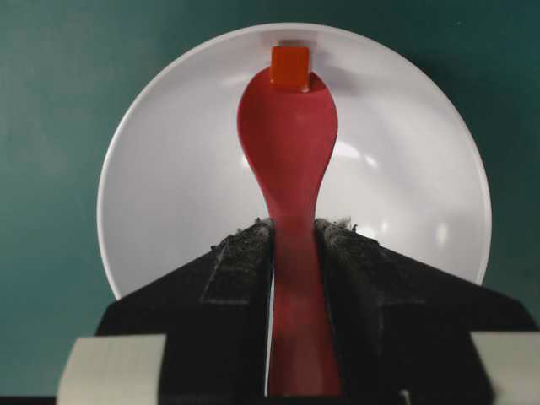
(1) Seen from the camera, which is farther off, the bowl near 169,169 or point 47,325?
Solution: point 47,325
